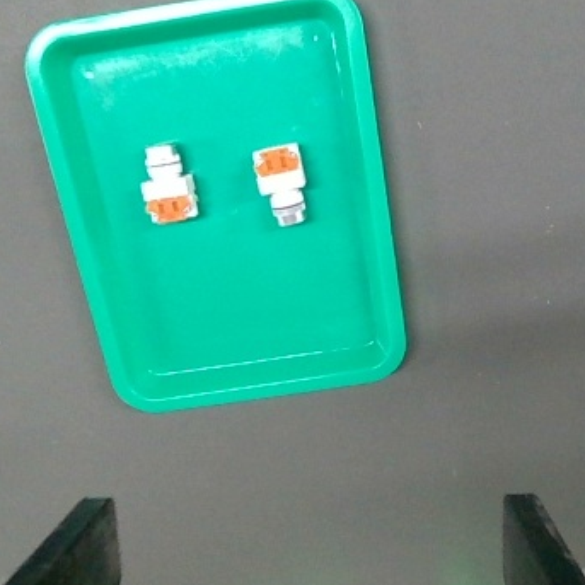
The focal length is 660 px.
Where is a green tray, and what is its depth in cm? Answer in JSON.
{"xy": [219, 307], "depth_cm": 59.5}
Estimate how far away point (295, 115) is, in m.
0.547
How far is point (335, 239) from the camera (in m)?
0.578
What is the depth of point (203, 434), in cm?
63.3
